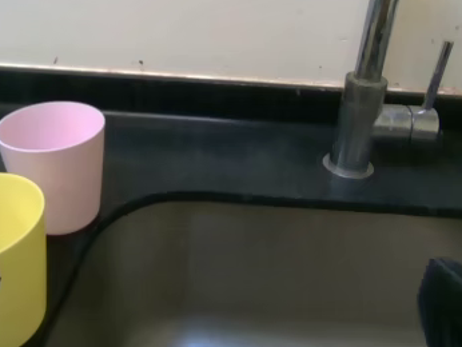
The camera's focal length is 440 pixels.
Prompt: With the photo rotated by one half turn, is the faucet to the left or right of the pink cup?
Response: left

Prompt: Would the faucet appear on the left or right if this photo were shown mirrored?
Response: left

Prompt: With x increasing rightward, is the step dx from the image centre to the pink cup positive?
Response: no

